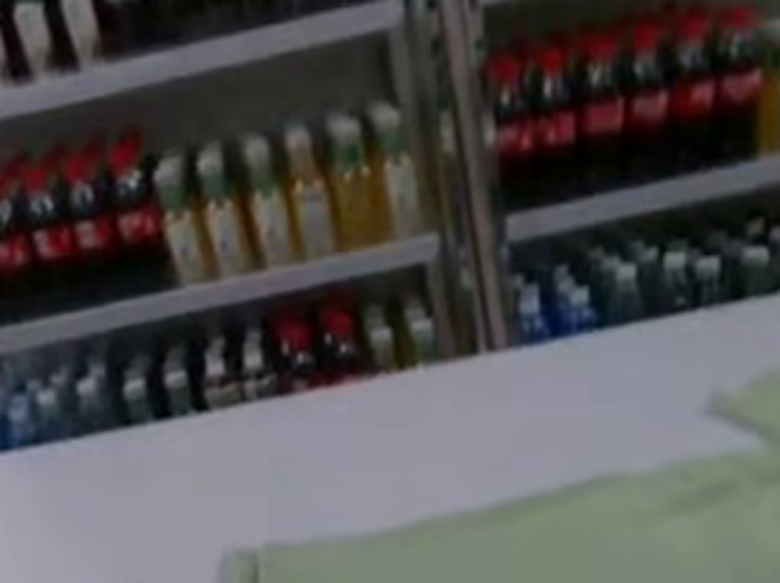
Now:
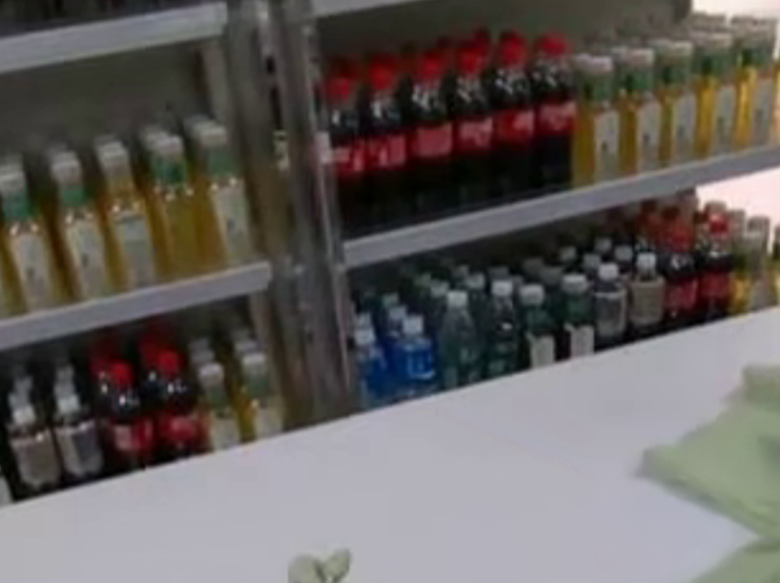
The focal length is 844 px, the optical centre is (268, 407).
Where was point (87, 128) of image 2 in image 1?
[280, 116]
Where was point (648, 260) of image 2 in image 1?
out of view
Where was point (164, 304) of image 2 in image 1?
[337, 272]
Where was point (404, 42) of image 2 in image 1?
[585, 20]
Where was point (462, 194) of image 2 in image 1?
[634, 168]
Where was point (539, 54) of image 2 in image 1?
[723, 24]
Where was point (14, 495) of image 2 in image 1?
hidden
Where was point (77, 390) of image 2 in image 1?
[262, 348]
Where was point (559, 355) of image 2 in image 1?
hidden
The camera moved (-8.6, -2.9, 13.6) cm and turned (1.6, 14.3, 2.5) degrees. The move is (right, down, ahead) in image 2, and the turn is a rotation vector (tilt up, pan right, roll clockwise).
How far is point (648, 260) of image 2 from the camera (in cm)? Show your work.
In image 1: out of view, so can't triangulate
Depth ≈ 143.1 cm
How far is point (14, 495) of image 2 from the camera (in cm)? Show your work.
In image 1: hidden, so can't triangulate
Depth ≈ 130.0 cm
